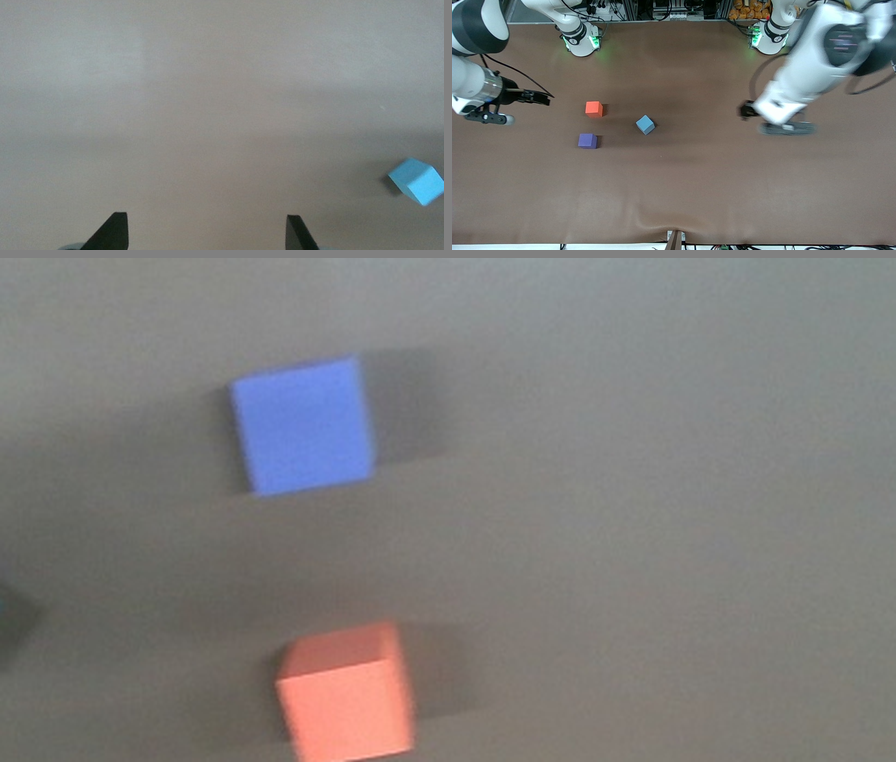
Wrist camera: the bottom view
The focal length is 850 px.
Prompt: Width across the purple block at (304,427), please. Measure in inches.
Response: ~2.7 inches

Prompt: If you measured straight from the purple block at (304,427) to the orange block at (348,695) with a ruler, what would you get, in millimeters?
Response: ~156 millimeters

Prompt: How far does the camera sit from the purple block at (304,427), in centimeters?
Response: ~42.7 centimeters

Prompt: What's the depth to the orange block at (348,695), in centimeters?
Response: ~48.8 centimeters

